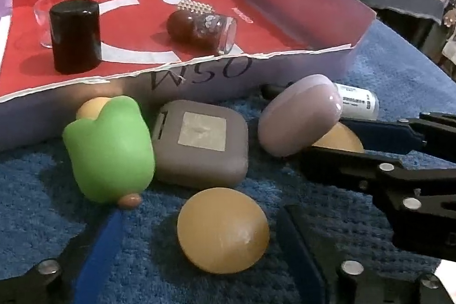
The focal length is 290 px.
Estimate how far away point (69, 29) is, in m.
0.161
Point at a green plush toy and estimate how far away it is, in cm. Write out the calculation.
Position in the image: (112, 154)
Edges: (99, 111), (127, 207)
Span in pixels = sqrt((127 - 99)^2 + (207 - 111)^2) = 100 px
Actual span ≈ 4.0 cm
Depth = focal length * actual span / span in pixels = 290 * 4.0 / 100 = 11.6 cm
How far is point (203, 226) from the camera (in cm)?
10.8
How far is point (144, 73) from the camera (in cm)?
12.7
